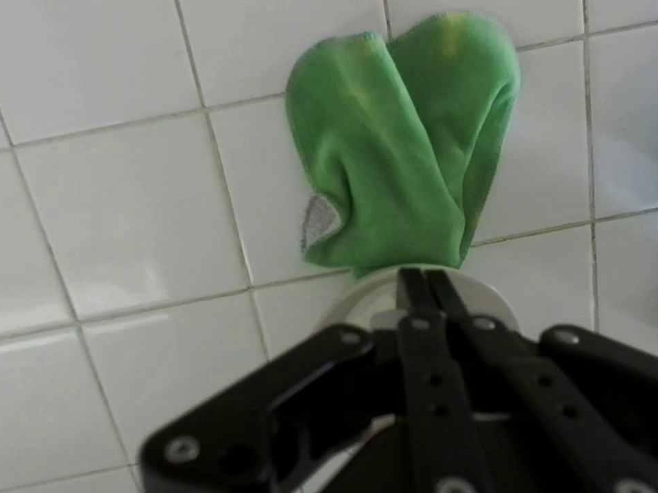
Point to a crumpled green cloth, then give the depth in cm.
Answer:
(393,164), 28.0 cm

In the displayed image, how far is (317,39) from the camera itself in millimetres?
280

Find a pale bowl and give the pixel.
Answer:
(369, 296)

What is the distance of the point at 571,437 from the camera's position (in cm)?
8.0

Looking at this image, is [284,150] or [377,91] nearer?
[377,91]

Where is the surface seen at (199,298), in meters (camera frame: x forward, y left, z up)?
(0.321, 0.082, -0.033)

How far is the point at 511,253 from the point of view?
12.74 inches

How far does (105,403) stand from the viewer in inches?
13.38

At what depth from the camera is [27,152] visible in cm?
29.0

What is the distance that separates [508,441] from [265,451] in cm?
4.3

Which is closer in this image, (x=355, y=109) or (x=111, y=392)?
(x=355, y=109)

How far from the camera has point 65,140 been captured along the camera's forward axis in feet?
0.947

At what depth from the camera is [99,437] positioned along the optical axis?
347 mm

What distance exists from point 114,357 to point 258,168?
0.518ft

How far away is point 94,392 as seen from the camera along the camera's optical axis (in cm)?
33.7

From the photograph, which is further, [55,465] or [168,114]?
[55,465]

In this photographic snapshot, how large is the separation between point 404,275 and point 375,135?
135mm

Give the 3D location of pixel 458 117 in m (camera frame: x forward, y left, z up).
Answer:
(0.282, -0.073, 0.073)

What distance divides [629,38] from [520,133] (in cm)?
7.9
